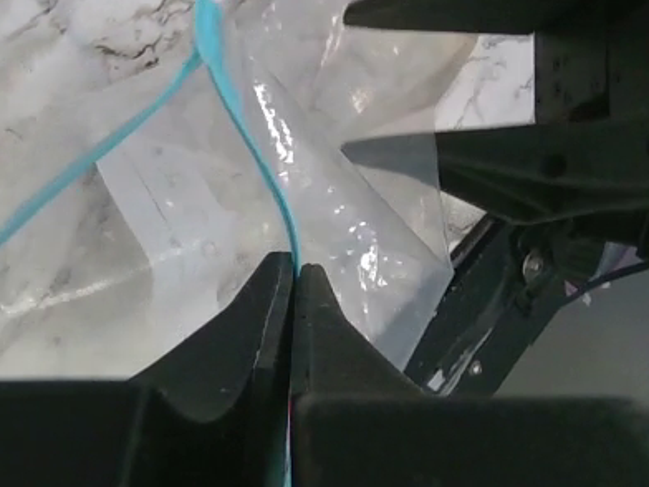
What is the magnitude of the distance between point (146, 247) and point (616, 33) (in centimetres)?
21.4

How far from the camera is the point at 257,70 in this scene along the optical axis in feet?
1.051

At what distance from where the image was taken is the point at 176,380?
80 mm

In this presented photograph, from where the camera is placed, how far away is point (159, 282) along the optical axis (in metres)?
0.311

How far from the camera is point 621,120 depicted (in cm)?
17.4

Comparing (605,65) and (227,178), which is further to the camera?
(227,178)

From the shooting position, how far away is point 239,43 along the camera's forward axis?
30.6 centimetres

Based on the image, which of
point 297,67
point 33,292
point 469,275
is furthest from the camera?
point 469,275

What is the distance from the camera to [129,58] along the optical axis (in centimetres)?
27.6

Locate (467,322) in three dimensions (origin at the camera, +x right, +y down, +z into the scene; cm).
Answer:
(11.0, 6.0, 50.5)

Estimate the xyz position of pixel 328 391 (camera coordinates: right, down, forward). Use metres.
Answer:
(0.000, 0.017, 0.077)

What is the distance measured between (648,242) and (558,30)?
0.318 m

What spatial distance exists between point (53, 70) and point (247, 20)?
99 mm

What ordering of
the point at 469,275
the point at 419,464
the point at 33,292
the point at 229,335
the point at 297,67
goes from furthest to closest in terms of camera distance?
the point at 469,275, the point at 297,67, the point at 33,292, the point at 229,335, the point at 419,464

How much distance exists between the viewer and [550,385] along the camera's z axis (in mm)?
616

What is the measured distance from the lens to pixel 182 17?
0.948ft

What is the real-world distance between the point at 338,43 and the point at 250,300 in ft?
0.886

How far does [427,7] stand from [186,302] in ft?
0.599

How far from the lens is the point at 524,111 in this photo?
0.498 metres

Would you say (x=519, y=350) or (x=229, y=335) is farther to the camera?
(x=519, y=350)

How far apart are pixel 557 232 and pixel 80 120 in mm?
413

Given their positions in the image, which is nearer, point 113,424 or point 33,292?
point 113,424

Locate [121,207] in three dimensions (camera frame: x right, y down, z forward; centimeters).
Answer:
(-9.1, -1.6, 28.9)
